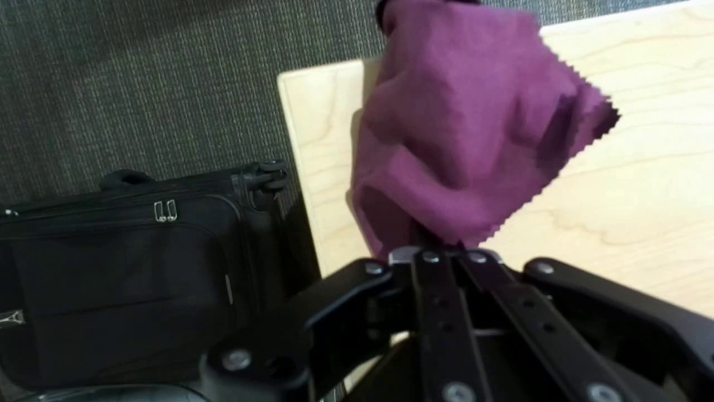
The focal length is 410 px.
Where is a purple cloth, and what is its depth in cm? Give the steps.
Position in the image: (482, 115)
Endpoints: (361, 121), (578, 152)
Span in pixels = √((578 − 361)² + (152 − 121)²) = 219 px
Physical span ≈ 8.2 cm
Distance = focal length × physical span ÷ span in pixels = 410 × 8.2 ÷ 219 = 15.4 cm
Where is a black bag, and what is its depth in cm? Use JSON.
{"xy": [142, 263], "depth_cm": 66.9}
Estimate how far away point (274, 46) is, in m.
0.866
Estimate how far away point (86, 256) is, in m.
0.658
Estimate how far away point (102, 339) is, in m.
0.683
